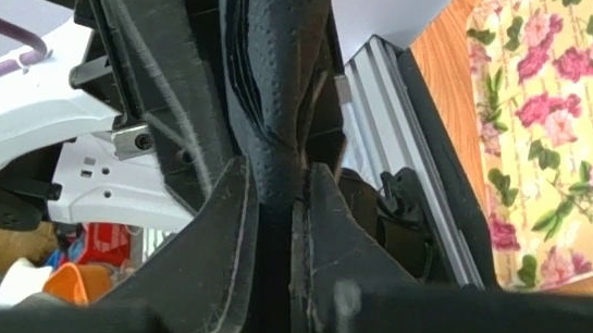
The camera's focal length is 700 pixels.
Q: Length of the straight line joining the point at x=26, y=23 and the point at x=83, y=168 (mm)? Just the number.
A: 322
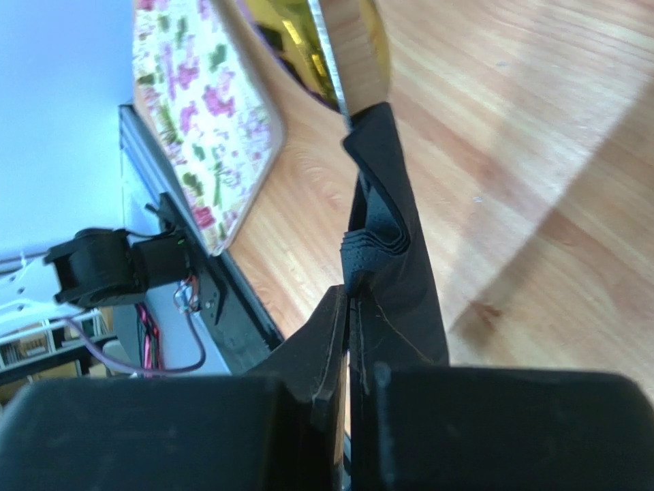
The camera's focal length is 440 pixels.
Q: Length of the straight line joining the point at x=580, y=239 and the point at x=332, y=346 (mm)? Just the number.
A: 145
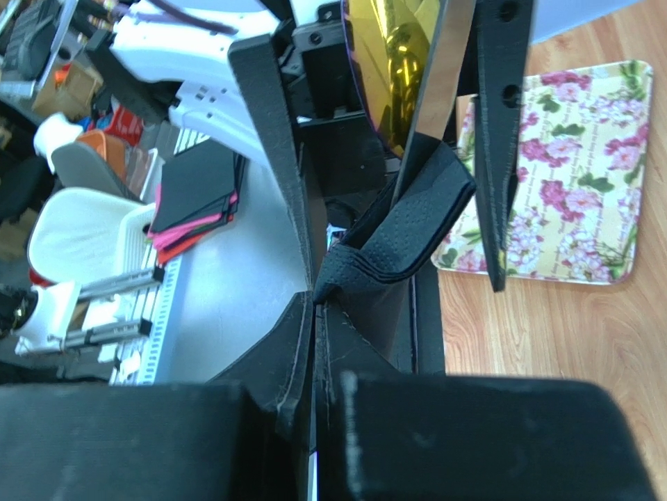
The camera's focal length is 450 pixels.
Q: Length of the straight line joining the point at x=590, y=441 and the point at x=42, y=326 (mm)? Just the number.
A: 1098
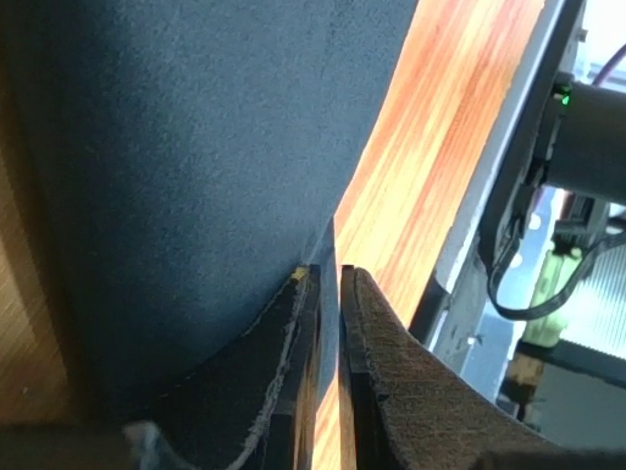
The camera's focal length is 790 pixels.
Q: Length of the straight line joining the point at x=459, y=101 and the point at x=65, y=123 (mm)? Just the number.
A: 212
